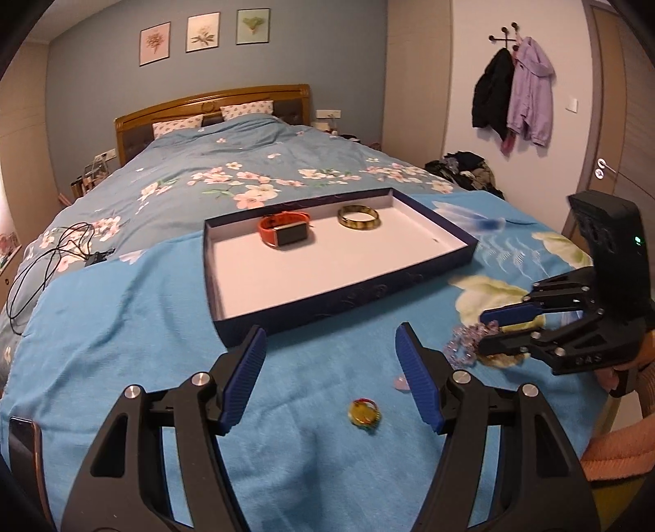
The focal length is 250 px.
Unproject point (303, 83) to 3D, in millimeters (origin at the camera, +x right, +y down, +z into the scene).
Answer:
(-252, -1679, 1901)

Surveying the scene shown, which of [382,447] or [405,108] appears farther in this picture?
[405,108]

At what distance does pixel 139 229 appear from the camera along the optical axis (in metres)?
0.44

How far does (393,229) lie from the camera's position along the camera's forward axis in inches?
13.61

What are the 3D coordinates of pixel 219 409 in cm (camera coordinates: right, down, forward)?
(-3.4, 4.5, 6.2)

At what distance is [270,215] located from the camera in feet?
1.09

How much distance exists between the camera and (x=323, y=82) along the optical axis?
1.96 meters

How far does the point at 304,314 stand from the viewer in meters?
0.20

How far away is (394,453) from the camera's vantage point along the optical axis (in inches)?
4.75

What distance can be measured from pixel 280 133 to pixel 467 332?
1.80 metres

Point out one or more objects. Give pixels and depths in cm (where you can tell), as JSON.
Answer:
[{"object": "small gold ring", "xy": [362, 413]}, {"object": "orange watch", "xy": [285, 233], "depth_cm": 29.3}, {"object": "phone", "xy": [25, 442]}, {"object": "dark blue box lid", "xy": [348, 293], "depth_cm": 20.7}, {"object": "mottled bangle", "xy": [359, 218]}, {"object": "black cable", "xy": [41, 266]}]

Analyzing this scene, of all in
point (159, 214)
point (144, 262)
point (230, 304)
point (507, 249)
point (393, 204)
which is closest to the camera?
point (230, 304)

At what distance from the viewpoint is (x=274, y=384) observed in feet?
0.53

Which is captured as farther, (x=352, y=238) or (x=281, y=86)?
(x=281, y=86)

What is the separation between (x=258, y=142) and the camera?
145.2 centimetres

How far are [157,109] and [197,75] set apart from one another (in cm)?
44.5

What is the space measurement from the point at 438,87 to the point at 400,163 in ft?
4.26

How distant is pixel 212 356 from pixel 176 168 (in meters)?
0.88
